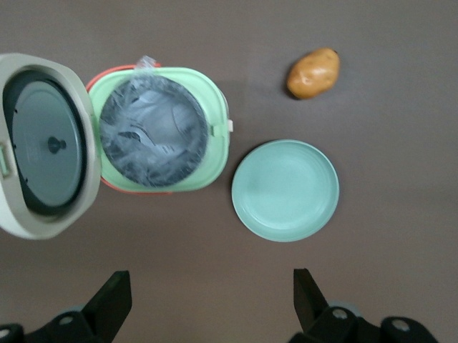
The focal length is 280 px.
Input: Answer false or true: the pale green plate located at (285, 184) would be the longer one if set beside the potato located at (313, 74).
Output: true
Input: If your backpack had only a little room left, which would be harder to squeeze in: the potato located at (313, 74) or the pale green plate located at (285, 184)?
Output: the pale green plate
